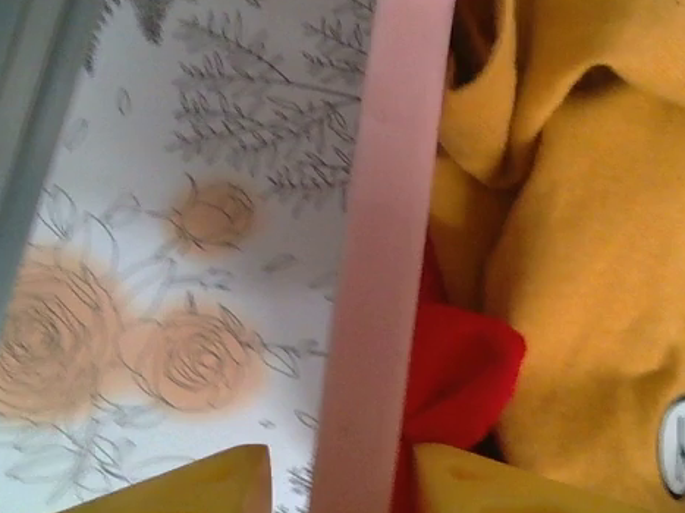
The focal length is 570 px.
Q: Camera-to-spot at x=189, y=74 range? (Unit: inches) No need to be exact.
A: The spot at x=189, y=74 appears at a camera distance of 6 inches.
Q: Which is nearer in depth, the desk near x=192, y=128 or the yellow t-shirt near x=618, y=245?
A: Of the desk near x=192, y=128 and the yellow t-shirt near x=618, y=245, nearest the camera position is the yellow t-shirt.
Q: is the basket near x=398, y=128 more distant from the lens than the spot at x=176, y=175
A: No.
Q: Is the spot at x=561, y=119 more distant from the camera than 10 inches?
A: No.
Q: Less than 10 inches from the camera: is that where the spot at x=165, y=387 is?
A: Yes.
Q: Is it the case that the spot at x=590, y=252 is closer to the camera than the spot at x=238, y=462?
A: No.
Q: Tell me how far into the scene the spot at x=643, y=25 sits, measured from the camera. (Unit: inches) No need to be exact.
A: Seen from the camera, the spot at x=643, y=25 lies at a depth of 5 inches.
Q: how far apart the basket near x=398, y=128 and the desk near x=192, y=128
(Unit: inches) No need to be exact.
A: The desk near x=192, y=128 lies at a distance from the basket near x=398, y=128 of about 4 inches.
